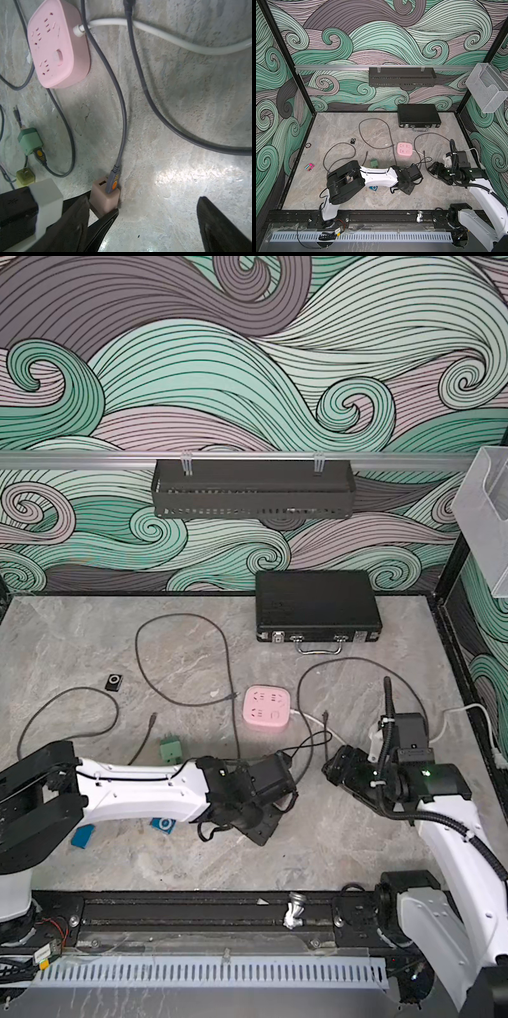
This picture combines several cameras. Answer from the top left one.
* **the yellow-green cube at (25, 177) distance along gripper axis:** 0.20 m
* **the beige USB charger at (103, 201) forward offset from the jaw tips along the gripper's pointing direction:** 0.07 m
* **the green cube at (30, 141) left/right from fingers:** Left by 0.24 m
